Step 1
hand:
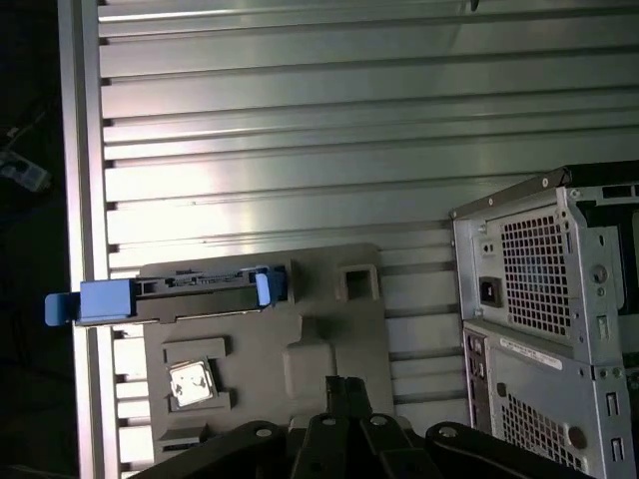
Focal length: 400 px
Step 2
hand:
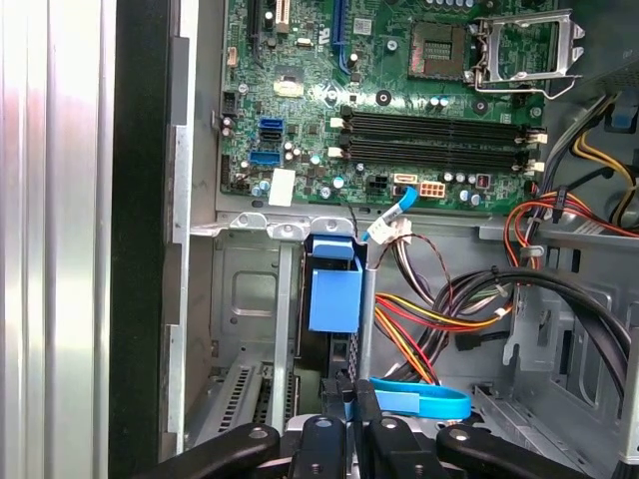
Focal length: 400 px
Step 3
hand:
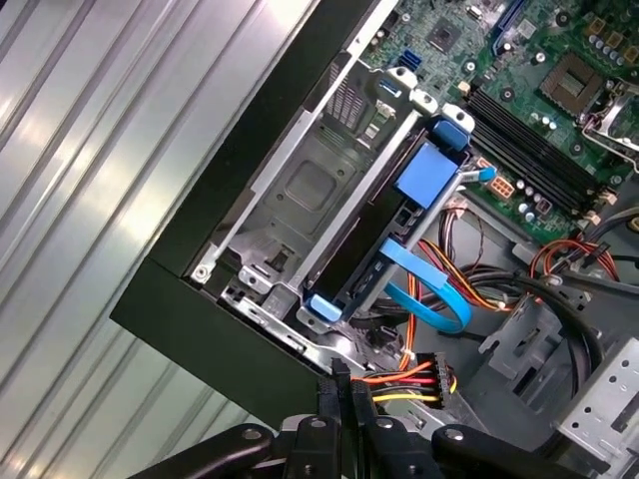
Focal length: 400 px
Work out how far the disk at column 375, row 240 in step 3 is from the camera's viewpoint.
0.199 m

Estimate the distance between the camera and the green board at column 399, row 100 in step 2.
0.296 m

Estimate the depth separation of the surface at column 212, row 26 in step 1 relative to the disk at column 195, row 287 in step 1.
0.165 m

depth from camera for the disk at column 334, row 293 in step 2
0.164 m

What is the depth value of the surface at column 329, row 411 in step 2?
0.133 m

